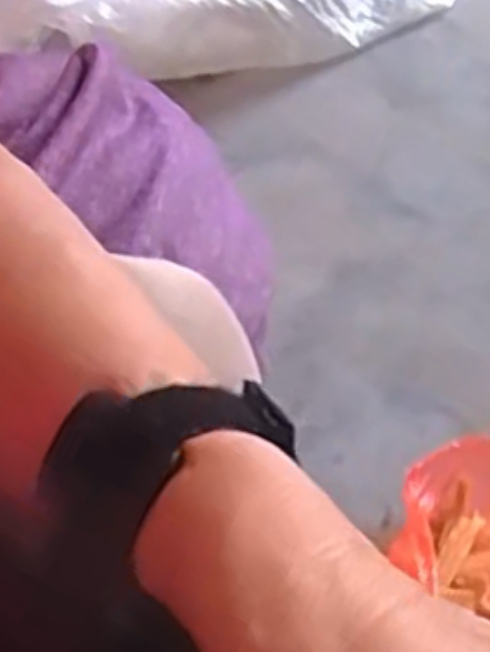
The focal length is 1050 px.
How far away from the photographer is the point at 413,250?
915 mm

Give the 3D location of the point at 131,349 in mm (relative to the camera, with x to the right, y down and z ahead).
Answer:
(-30, 6, 278)

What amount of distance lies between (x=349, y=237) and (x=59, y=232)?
63.9 centimetres

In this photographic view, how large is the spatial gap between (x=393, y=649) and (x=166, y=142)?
619 mm

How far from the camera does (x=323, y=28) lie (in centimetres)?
103.2

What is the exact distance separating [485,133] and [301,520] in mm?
836

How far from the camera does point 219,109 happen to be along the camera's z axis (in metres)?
1.023

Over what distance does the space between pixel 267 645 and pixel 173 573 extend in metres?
0.036

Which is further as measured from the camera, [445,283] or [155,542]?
[445,283]

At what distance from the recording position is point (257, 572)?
0.221 meters

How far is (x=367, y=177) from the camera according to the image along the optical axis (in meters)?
0.974

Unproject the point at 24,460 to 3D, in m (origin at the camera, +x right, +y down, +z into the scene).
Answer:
(-0.062, 0.037, 0.302)

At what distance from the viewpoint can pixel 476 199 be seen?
936mm

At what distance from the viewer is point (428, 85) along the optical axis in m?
1.036

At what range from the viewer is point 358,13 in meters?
1.063

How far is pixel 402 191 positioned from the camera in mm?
953

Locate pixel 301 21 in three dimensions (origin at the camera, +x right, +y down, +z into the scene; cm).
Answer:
(5.7, -30.3, 101.7)

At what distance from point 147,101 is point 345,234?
230 millimetres

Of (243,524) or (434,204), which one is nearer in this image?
(243,524)

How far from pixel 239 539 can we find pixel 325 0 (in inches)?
34.70
